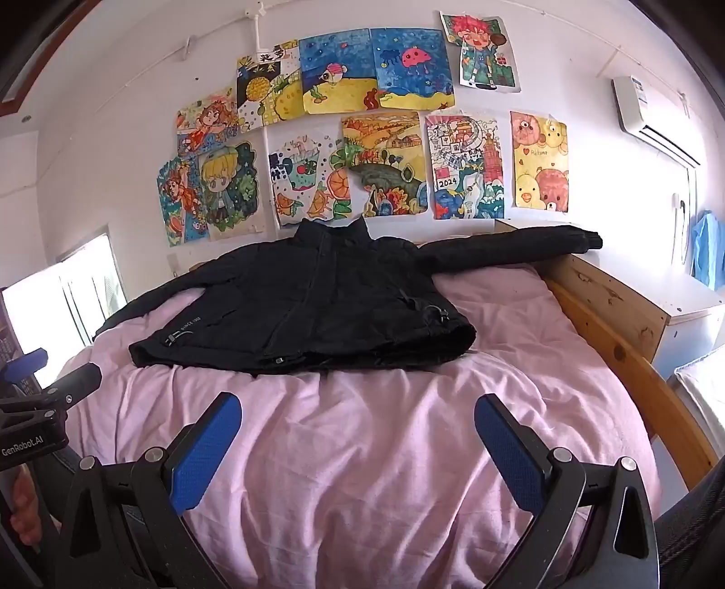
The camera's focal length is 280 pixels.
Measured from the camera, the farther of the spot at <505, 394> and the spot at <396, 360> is the spot at <396, 360>.
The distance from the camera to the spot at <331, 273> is 0.675 meters.
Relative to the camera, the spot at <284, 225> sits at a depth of 0.913 meters.
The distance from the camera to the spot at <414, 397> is 0.260 meters.
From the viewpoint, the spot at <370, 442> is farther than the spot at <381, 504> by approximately 0.051 meters.
